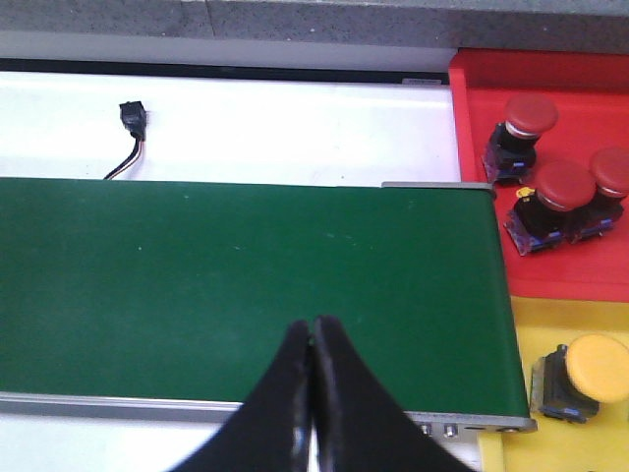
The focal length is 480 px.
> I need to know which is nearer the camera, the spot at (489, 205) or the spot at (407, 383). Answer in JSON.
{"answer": "spot at (407, 383)"}
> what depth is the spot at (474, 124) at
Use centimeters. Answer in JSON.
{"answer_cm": 45}
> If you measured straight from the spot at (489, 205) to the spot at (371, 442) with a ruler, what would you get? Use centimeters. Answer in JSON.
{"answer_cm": 29}
